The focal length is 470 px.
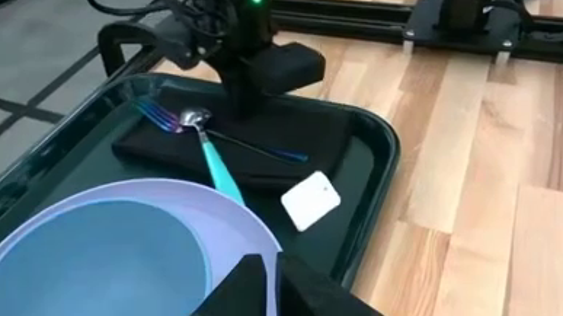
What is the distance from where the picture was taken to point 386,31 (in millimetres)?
633

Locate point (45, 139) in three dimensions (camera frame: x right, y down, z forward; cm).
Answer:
(-25.7, -2.1, 49.0)

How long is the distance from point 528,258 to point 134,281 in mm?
304

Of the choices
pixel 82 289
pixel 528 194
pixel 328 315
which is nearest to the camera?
pixel 328 315

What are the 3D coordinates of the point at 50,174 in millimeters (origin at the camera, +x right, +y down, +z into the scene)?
(-243, 16, 472)

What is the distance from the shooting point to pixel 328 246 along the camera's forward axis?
1.276 ft

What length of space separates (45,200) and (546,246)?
44.5 cm

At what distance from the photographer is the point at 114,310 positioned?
33.1 centimetres

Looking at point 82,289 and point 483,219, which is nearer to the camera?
point 82,289

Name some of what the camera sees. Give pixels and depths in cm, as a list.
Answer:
- black napkin (242, 149): 47.5 cm

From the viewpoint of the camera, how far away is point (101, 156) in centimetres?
49.1

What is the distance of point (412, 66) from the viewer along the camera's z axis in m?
0.593

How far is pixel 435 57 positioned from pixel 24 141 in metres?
1.816

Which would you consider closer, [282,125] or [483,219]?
[483,219]

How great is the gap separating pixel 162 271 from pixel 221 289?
280 millimetres

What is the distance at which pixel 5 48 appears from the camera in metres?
2.554

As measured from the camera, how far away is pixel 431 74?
0.577 m

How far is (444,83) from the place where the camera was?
562 millimetres
